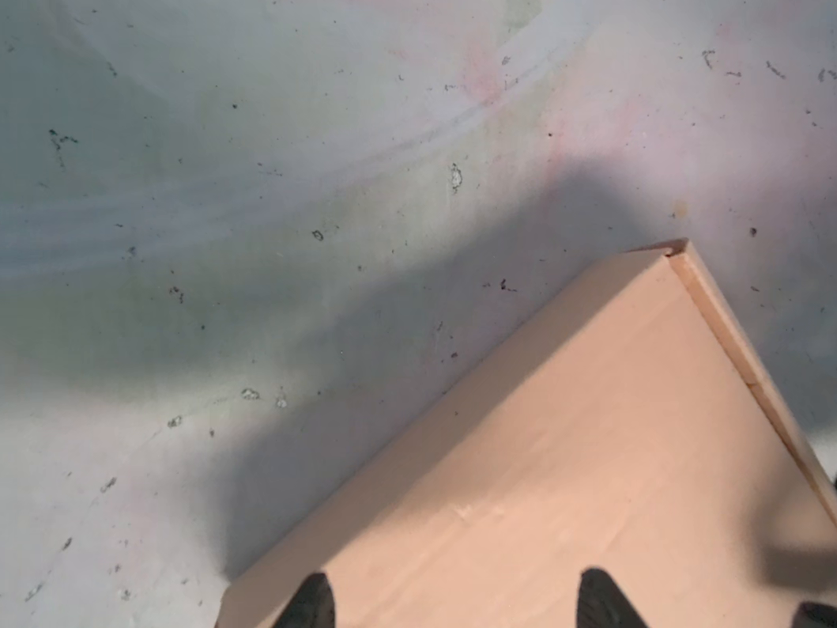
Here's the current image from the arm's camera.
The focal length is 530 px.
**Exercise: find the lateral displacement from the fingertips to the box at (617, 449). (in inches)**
1.7 inches right

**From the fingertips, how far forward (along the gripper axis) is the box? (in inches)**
Around 1.7 inches

